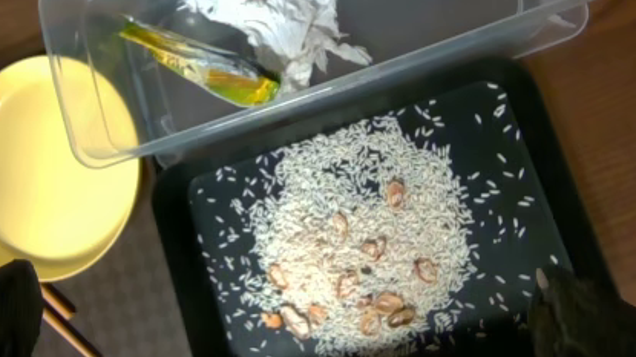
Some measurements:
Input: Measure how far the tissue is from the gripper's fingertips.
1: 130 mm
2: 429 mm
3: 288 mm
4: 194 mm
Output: 3
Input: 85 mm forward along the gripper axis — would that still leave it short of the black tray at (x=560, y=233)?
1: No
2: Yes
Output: 2
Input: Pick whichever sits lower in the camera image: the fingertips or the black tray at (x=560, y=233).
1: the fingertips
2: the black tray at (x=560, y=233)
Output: 1
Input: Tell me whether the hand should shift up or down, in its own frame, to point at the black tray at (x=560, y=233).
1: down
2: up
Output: 1
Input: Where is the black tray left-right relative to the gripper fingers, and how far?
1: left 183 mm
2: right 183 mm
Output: 2
